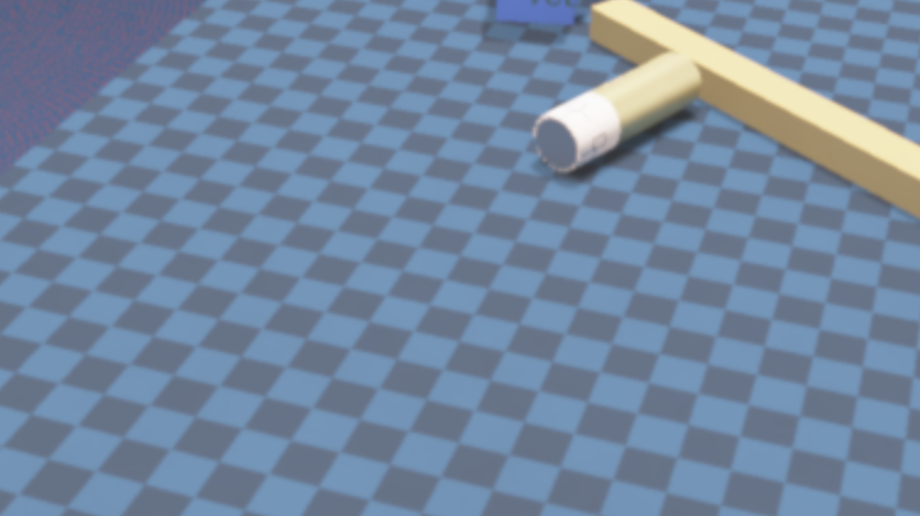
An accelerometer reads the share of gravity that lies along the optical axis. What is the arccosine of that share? 56 degrees
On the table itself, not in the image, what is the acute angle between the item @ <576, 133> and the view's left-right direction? 46 degrees
